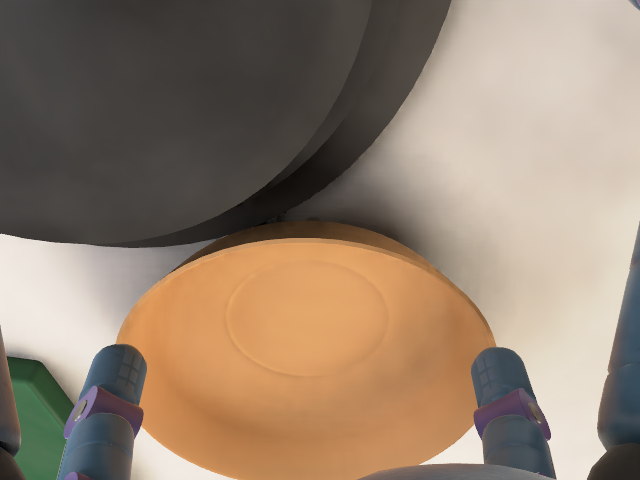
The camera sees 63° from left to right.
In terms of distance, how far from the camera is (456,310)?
0.26 meters

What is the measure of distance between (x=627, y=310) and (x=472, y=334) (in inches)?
7.70

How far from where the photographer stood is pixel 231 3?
149 mm

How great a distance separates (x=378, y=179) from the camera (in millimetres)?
247

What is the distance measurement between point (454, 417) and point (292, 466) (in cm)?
10.3

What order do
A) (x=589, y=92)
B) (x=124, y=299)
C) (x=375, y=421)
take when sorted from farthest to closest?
1. (x=375, y=421)
2. (x=124, y=299)
3. (x=589, y=92)

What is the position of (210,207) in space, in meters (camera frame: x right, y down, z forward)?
(-0.040, -0.012, 0.192)

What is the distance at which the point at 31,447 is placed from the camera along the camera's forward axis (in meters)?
0.34

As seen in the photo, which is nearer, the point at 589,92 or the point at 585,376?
the point at 589,92

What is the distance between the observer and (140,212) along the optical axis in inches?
7.53

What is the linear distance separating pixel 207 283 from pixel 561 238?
0.18 meters

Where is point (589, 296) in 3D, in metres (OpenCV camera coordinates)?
(0.150, 0.031, 0.292)

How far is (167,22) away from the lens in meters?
0.15

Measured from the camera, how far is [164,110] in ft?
0.55

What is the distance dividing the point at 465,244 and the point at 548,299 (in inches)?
2.57

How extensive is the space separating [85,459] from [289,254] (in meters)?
0.13

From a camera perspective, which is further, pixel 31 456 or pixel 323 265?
pixel 31 456

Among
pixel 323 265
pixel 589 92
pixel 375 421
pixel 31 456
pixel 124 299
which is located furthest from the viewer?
pixel 31 456

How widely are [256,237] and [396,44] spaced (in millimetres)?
91

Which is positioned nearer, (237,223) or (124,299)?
(237,223)

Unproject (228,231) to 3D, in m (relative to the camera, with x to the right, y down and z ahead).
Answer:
(-0.044, -0.004, 0.251)

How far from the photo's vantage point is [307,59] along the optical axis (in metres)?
0.16

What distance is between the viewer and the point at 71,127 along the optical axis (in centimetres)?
17.1
